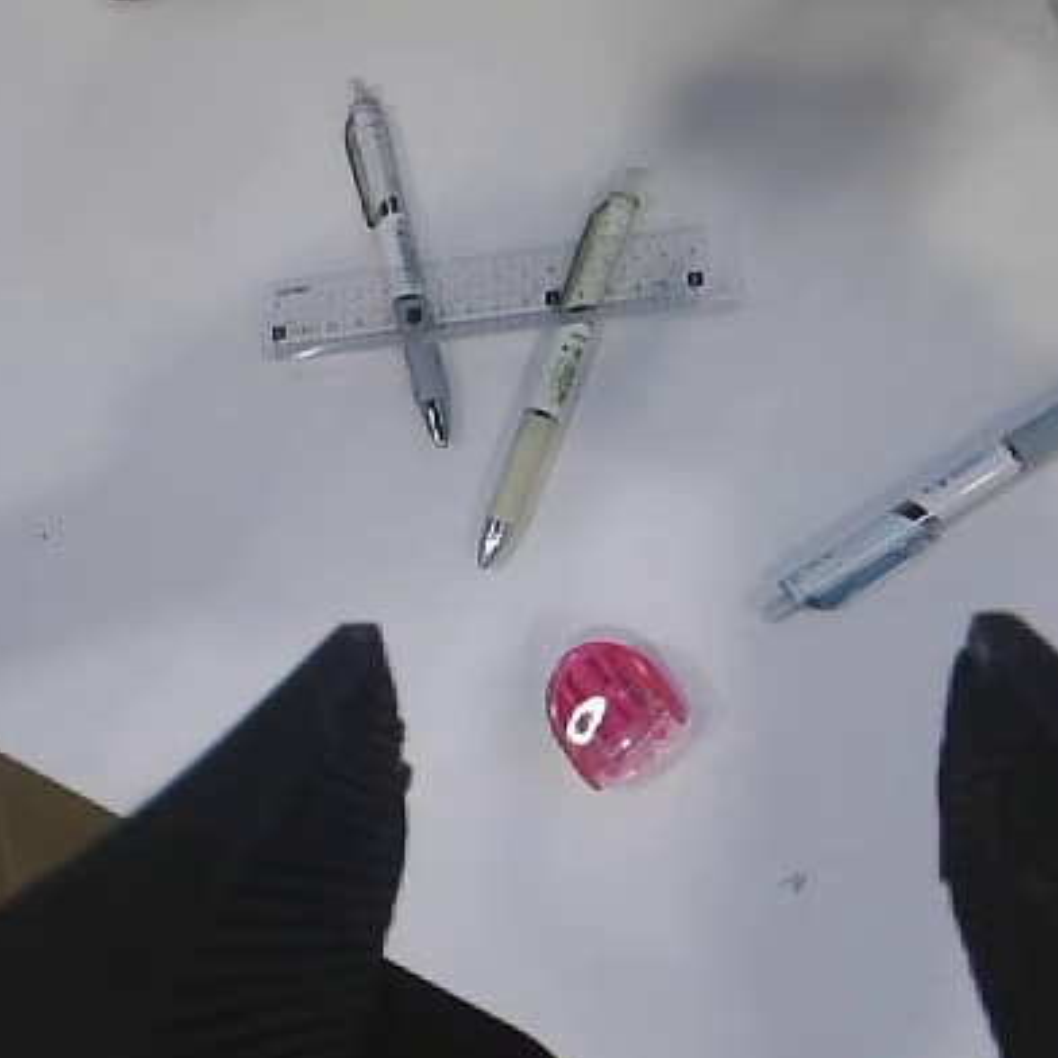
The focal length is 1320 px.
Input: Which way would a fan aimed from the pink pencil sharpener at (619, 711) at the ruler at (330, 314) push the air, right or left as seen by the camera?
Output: left
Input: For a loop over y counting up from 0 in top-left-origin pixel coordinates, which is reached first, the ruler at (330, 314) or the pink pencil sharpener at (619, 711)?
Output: the ruler
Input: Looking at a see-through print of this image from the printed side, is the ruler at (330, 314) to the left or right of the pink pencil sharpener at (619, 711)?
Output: left
